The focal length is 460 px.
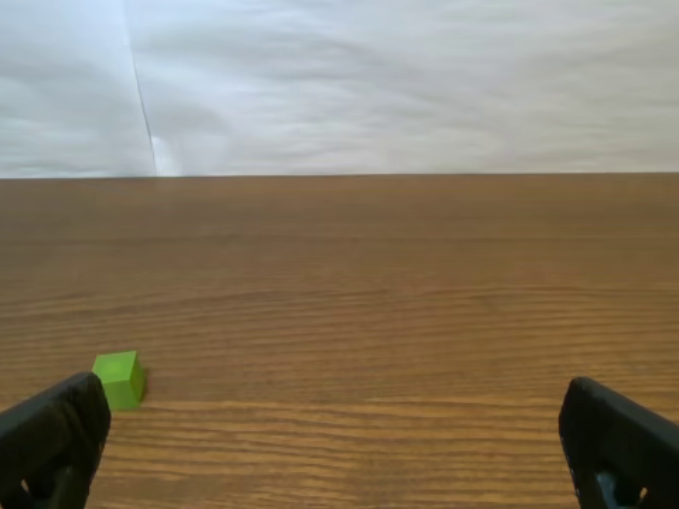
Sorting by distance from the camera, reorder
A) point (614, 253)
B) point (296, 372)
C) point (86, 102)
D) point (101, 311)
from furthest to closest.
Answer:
point (86, 102) → point (614, 253) → point (101, 311) → point (296, 372)

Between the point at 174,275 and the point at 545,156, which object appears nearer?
the point at 174,275

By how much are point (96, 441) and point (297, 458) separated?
0.20m

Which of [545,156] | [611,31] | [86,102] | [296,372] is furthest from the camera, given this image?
[545,156]

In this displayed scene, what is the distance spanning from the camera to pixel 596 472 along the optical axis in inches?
3.39

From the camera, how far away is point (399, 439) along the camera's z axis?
0.932 ft

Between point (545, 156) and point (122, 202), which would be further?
point (545, 156)

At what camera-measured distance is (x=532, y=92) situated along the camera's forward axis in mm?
573

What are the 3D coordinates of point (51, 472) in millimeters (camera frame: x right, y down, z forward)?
(-52, 39, 81)

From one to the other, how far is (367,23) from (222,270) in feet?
1.07

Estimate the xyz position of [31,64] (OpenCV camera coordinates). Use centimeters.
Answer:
(-36.9, -22.8, 54.6)

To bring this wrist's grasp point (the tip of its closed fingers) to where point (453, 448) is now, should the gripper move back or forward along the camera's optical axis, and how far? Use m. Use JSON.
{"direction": "forward", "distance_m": 0.181}

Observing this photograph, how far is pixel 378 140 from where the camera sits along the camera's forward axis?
60.5 centimetres

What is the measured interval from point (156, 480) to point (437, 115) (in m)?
0.50

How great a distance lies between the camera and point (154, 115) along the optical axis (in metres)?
0.58

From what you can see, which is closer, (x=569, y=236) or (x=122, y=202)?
(x=569, y=236)

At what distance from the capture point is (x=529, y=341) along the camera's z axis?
0.36m

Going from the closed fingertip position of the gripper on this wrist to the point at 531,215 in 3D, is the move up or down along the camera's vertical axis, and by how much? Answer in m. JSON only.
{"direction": "up", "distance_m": 0.075}

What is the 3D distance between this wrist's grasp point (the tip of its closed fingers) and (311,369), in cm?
24.2

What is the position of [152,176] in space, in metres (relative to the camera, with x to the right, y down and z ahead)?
(-0.256, -0.107, 0.627)

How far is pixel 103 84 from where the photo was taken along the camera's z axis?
0.56 m

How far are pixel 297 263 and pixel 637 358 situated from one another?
0.29 m

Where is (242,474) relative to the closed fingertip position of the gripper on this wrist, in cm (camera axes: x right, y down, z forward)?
(-5.5, 9.7, 16.6)

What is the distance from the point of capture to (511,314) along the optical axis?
0.39m

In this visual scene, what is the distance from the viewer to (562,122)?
1.954 feet

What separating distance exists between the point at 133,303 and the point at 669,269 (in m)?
0.50

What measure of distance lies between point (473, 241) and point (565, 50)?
0.27m
